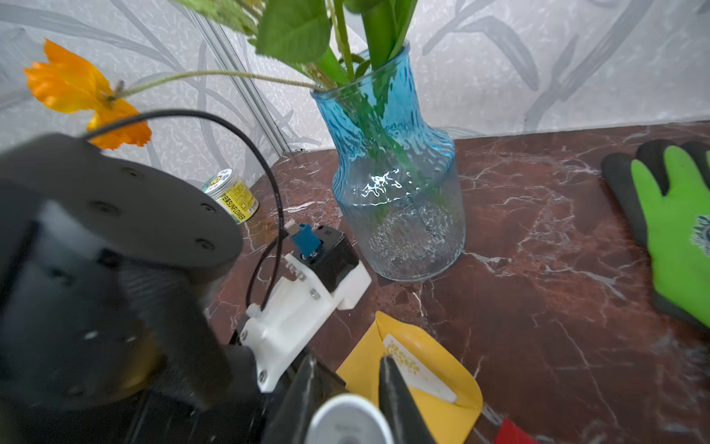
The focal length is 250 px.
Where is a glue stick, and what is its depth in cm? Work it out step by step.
Location: (347, 419)
Edges: (311, 418), (385, 418)
Apparent size = 385 - 311 = 74 px
Physical size ≈ 1.9 cm
Depth = focal length * physical size / apparent size = 250 * 1.9 / 74 = 6.4 cm
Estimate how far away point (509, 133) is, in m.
0.41
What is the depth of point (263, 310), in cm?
15.5
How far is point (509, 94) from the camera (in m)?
0.38
